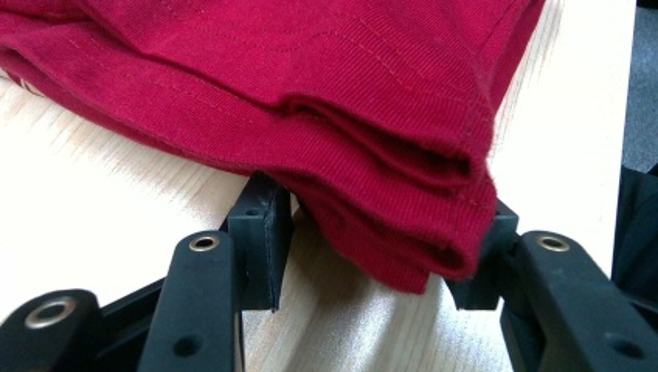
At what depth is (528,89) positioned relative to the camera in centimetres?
13.7

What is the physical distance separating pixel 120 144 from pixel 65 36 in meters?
0.040

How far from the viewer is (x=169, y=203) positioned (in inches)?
4.54

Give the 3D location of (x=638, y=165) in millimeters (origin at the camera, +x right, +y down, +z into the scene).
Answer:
(768, -53, 830)

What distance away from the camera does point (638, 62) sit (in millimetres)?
996

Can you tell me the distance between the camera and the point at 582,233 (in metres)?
0.110

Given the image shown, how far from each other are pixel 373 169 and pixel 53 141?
12.8 cm

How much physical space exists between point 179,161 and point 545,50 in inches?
6.31

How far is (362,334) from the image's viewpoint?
9.7 cm

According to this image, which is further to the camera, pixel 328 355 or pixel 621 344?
pixel 328 355

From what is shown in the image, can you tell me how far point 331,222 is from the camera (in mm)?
83

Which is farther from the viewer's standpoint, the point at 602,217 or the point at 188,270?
the point at 602,217

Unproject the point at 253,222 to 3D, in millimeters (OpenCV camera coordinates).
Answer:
(-16, 8, 72)

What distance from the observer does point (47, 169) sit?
0.122 metres

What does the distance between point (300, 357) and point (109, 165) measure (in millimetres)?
96

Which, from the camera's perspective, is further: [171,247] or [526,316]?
[171,247]

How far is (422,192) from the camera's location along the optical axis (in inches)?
2.74

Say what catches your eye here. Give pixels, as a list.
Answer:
- stacked folds (311, 93)
